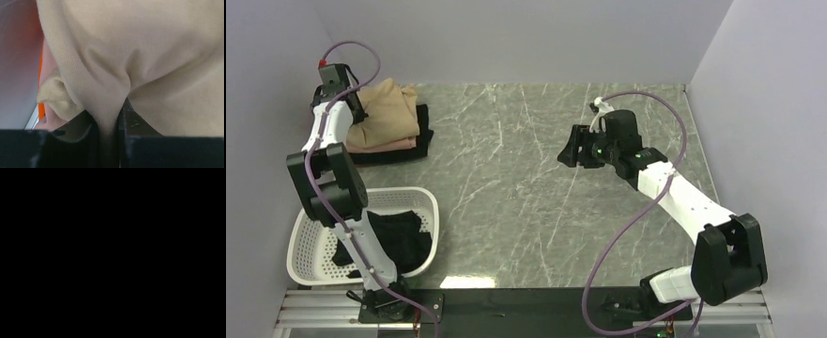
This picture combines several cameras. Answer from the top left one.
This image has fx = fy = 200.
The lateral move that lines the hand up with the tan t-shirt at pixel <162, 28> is 0.03 meters to the right.
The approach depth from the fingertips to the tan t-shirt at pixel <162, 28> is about 0.03 meters.
